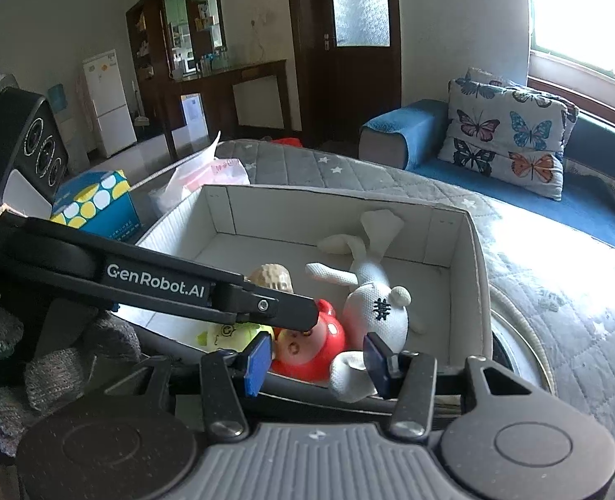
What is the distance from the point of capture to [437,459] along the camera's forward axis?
0.146 ft

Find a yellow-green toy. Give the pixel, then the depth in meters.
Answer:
[230,334], 0.192 meters

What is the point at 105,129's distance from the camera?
10.251 ft

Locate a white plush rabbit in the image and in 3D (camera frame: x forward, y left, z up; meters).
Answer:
[375, 305], at (0.200, -0.045, -0.036)

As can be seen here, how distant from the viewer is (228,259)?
0.32m

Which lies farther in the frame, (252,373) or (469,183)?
(469,183)

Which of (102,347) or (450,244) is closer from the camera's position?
(102,347)

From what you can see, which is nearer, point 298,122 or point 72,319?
point 72,319

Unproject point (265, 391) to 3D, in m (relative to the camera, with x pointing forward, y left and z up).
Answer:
(0.143, 0.022, -0.071)

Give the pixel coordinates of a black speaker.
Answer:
[31, 143]

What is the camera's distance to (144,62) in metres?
3.25

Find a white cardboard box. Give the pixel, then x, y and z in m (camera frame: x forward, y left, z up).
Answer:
(462,267), at (0.235, -0.130, -0.014)

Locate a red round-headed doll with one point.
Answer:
(313,350)

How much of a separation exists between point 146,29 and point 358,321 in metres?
4.53

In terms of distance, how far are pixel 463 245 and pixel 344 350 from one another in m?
0.14

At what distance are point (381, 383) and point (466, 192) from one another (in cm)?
40.4

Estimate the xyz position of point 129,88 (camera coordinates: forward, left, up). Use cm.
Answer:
(341.7, 253.0, 231.6)

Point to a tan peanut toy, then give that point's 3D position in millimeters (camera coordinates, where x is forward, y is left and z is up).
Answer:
(272,278), at (238, 28, -22)

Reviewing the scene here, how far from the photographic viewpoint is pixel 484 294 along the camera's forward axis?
6.94 inches

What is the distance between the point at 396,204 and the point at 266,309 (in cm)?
17.8

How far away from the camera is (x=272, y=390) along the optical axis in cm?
14.2

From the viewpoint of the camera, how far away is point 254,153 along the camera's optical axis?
23.77 inches

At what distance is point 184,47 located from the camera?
3.29 metres
